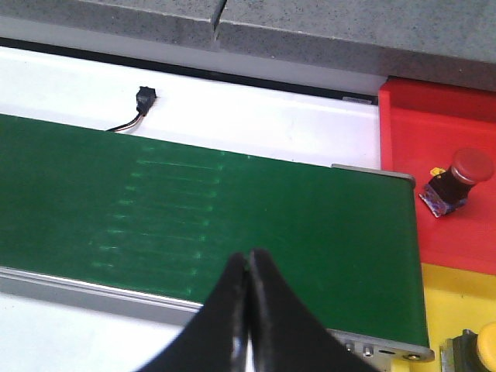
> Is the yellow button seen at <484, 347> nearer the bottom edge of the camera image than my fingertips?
Yes
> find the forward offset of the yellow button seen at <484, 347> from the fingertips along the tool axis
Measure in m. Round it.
Around 0.11m
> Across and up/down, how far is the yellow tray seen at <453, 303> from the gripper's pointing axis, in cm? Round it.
Right by 19cm and down by 17cm
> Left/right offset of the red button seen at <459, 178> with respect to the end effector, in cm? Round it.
Right by 20cm
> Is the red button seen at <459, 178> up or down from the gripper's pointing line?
Down
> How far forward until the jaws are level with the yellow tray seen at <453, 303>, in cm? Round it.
Around 20cm
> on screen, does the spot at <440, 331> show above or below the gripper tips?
Below
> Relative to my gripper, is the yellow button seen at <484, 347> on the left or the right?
Right
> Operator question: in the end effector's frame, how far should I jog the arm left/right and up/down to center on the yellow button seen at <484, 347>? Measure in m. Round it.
Right by 0.16m and down by 0.14m
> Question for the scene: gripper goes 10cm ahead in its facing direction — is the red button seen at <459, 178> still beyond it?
Yes
